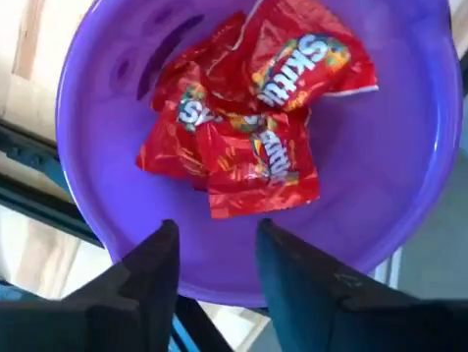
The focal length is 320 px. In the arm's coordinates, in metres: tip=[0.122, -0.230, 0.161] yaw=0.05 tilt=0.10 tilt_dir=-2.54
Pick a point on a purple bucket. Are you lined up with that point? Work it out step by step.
Purple bucket: pixel (422, 195)
Spot straight below the gripper: (218, 121)
Offset right in the picture ≈ 0.087 m
Offset up in the picture ≈ 0.001 m
Picture right, in the arm's axes = (cos(yaw), sin(yaw)) = (cos(0.05), sin(0.05)) = (0.999, 0.050)
Picture up, in the arm's axes = (-sin(yaw), cos(yaw)) = (-0.050, 0.999)
Move = offset right × picture right + offset up × picture up = 0.087 × (0.999, 0.050) + 0.001 × (-0.050, 0.999) = (0.087, 0.005) m
Goal = tip + move = (0.122, -0.230) + (0.087, 0.005) = (0.209, -0.225) m
Length of the move = √(0.087² + 0.005²) = 0.087 m
Lined up (within 0.02 m)? 0.087 ≥ 0.02, so no
